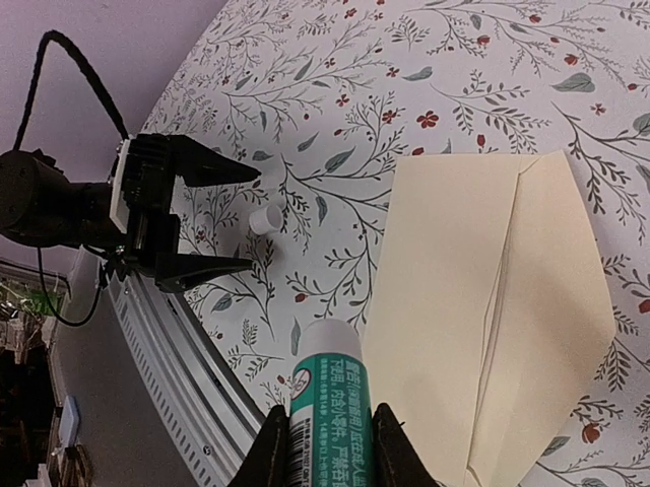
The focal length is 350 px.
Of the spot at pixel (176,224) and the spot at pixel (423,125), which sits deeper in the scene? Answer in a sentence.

The more distant is the spot at pixel (176,224).

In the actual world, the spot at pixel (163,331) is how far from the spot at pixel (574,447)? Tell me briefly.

About 41.6 cm, straight-line.

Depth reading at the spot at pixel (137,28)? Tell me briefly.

Around 53.0 cm.

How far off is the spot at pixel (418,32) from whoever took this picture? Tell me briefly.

Around 27.9 cm.

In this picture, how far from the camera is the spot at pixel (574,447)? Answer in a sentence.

I'd estimate 14.0 cm.

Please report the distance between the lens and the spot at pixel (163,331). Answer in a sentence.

It's about 37.8 cm away.

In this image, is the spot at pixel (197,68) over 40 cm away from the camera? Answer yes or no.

yes

